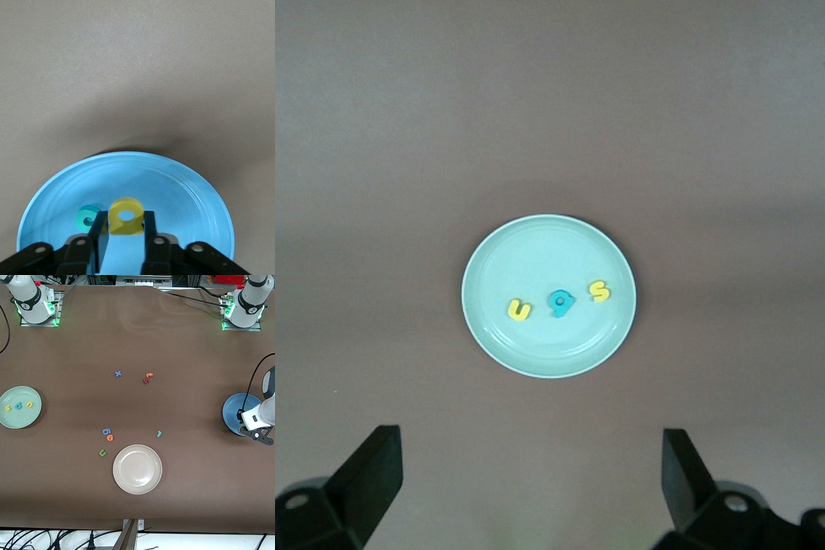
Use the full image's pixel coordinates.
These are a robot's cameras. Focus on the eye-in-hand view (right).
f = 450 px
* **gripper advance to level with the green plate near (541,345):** 37.8 cm
